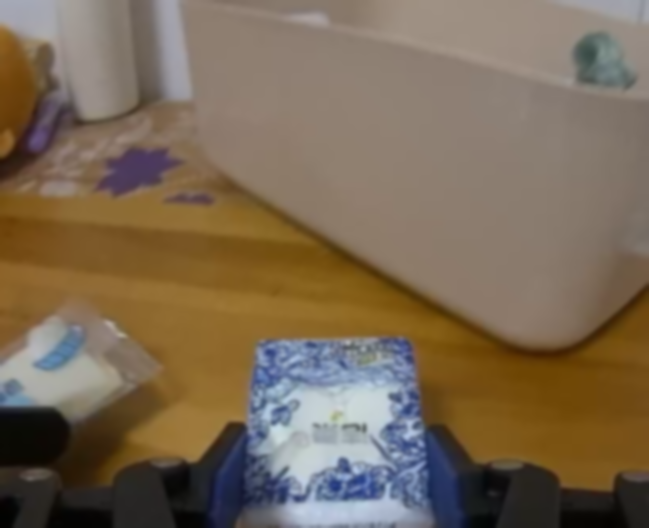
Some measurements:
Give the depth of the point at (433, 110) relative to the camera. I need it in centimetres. around 20.6 centimeters
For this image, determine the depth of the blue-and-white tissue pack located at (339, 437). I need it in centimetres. around 13.8 centimeters
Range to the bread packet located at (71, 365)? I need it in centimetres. around 18.8 centimeters
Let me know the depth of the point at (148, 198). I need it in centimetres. around 36.6 centimeters
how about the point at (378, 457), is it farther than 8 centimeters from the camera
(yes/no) yes
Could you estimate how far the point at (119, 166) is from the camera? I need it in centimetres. around 40.9 centimeters
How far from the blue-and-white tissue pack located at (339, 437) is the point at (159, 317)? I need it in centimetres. around 15.1 centimeters
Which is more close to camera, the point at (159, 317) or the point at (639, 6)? the point at (159, 317)
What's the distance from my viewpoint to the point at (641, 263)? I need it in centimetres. around 23.7 centimeters
